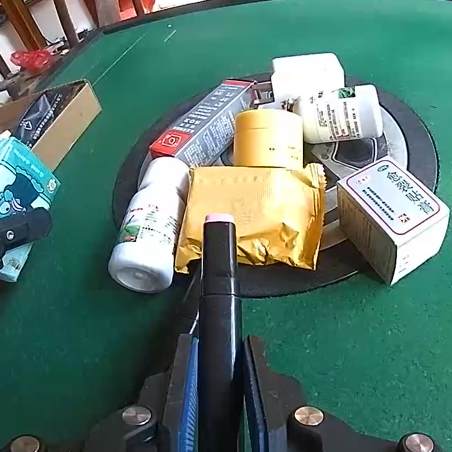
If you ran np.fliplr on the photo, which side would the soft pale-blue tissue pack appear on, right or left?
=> right
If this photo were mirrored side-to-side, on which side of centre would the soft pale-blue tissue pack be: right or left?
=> right
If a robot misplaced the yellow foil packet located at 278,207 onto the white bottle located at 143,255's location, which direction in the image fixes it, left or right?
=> right
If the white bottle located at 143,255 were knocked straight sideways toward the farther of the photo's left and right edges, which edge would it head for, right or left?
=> right
